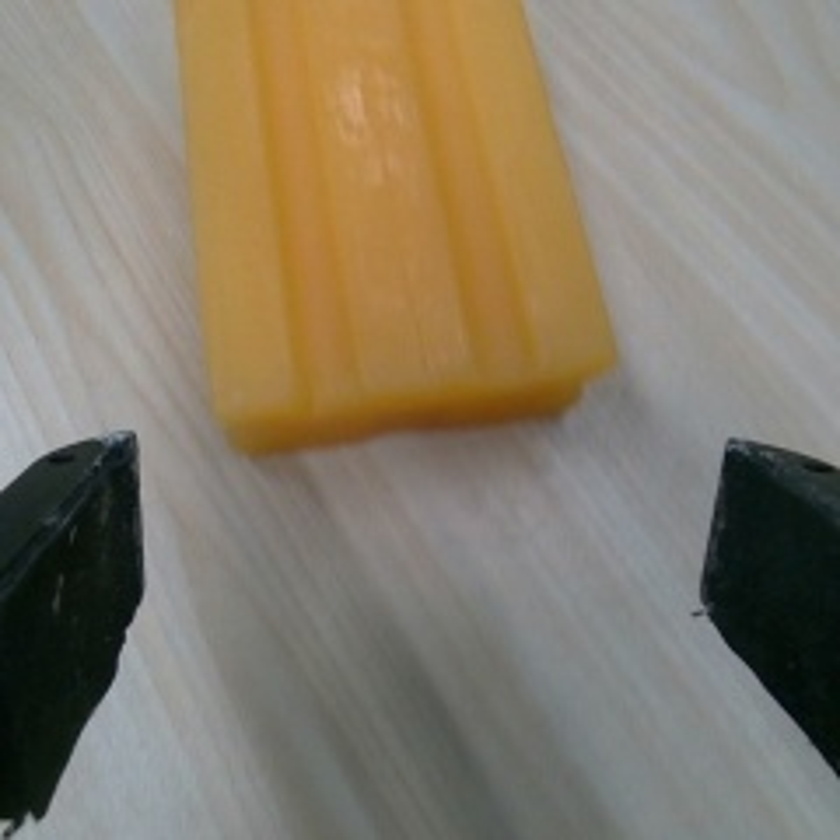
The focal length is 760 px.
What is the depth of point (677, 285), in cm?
16.7
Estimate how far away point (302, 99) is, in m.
0.148
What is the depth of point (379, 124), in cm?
14.7
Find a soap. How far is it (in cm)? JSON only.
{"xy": [404, 313], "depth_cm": 13.7}
